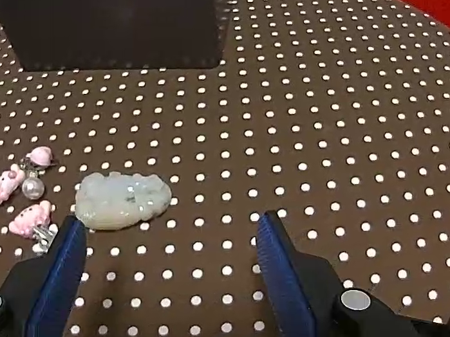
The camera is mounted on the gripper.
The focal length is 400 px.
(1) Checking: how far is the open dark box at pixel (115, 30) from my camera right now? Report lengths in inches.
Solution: 9.0 in
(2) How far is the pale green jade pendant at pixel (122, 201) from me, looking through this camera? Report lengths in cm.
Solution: 17.2 cm
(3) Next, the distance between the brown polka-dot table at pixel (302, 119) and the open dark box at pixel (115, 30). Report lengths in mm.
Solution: 117 mm
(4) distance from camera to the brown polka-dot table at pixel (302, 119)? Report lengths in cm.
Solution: 19.5 cm
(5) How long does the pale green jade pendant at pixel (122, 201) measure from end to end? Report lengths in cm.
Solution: 4.3 cm
